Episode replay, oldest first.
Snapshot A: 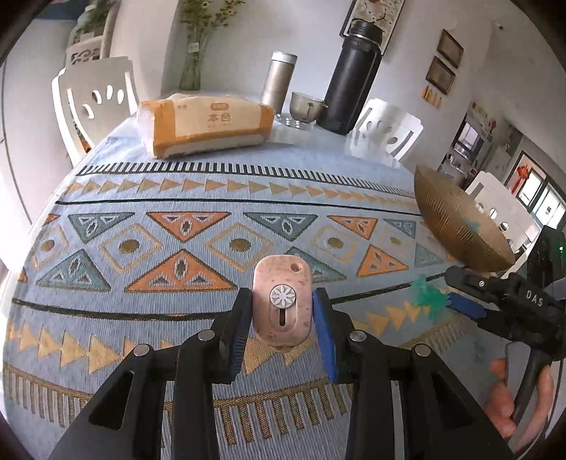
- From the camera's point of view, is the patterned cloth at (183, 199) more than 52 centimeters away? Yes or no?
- no
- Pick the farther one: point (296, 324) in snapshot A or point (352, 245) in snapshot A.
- point (352, 245) in snapshot A
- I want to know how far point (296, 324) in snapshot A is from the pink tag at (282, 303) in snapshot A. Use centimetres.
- 1.5 centimeters
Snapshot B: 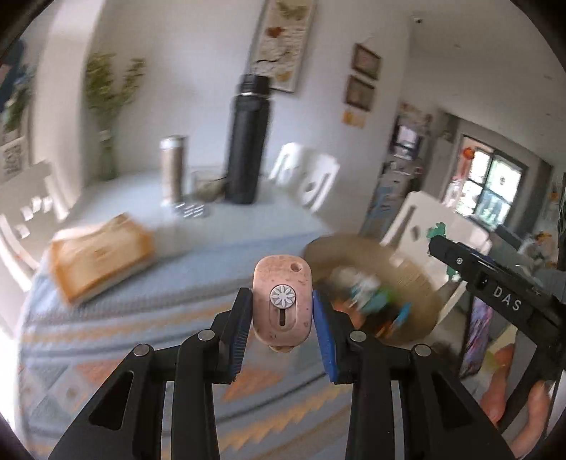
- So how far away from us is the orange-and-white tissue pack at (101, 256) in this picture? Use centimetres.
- 25.3 centimeters
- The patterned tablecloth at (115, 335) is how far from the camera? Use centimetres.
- 21.5 centimeters
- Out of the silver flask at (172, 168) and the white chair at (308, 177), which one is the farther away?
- the white chair
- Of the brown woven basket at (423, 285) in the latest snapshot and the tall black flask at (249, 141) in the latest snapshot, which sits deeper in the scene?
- the tall black flask
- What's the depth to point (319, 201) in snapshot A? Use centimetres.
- 27.7 centimeters
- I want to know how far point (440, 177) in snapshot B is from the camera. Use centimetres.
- 407.6 centimeters
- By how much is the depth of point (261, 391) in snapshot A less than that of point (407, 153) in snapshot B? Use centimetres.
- 362.2 centimeters
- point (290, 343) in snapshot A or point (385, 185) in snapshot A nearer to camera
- point (290, 343) in snapshot A
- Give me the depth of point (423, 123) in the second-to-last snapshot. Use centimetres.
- 111.7 centimeters
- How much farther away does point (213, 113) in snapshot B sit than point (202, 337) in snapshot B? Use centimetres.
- 77.2 centimeters
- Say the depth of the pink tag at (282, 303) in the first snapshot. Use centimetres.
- 11.7 centimeters
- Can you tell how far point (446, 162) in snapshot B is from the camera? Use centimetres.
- 388.7 centimeters
